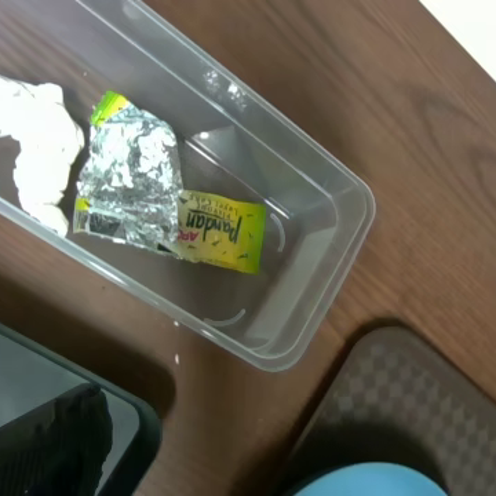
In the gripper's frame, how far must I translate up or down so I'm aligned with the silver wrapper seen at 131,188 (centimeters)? Down 2.1 cm
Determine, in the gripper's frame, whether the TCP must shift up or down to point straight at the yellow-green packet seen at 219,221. Down
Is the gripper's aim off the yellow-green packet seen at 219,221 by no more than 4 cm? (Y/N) N
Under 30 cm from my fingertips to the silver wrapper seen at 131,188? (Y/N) Y
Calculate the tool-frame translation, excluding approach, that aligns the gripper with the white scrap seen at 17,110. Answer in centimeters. Left 17.8 cm / up 3.0 cm
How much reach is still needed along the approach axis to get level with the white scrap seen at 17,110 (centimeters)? 20.5 cm
